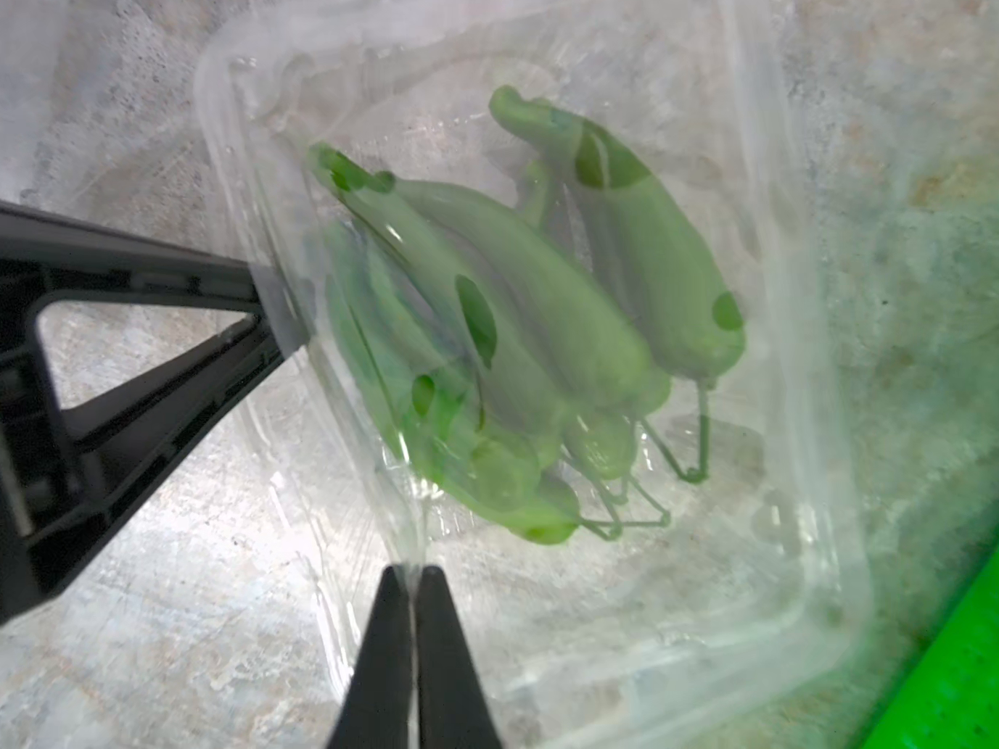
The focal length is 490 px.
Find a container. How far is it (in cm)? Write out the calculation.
Location: (632, 638)
Edge pixels: (250, 409), (819, 306)
Apparent size = √((819 - 250)² + (409 - 306)²) = 578 px
Actual size ≈ 21.6 cm
Distance from the camera = focal length · actual size / apparent size = 490 · 21.6 / 578 = 18.3 cm
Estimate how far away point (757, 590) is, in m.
0.189
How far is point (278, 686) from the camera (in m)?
0.184
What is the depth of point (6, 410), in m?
0.079
